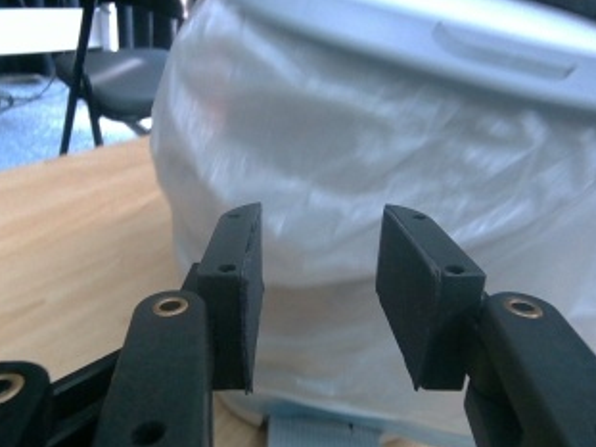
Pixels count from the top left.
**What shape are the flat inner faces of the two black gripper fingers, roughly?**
Roughly rectangular

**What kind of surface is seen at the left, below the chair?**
A light wooden surface

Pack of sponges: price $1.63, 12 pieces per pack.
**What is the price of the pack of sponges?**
The pack of sponges costs $1.63.

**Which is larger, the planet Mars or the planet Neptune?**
Neptune is larger

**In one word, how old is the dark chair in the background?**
Unknown

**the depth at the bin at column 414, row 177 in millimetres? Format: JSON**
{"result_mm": 124}

